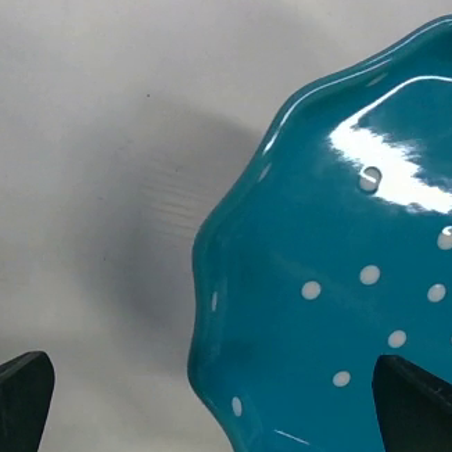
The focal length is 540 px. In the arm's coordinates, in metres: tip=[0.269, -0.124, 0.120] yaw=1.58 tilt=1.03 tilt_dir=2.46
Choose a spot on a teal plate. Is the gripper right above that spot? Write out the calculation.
Teal plate: pixel (440, 207)
Spot straight below the gripper: (35, 314)
Error right in the picture ≈ 0.093 m
Error up in the picture ≈ 0.043 m
Picture right, in the arm's axes = (cos(yaw), sin(yaw)) = (cos(1.58), sin(1.58)) = (-0.009, 1.000)
Picture up, in the arm's axes = (-sin(yaw), cos(yaw)) = (-1.000, -0.009)
Move = error right × picture right + error up × picture up = 0.093 × (-0.009, 1.000) + 0.043 × (-1.000, -0.009) = (-0.044, 0.093) m
Target = tip + move = (0.269, -0.124) + (-0.044, 0.093) = (0.225, -0.031) m
Distance to move = √((-0.044)² + 0.093²) = 0.103 m
Lined up (within 0.02 m)? 0.103 ≥ 0.02, so no
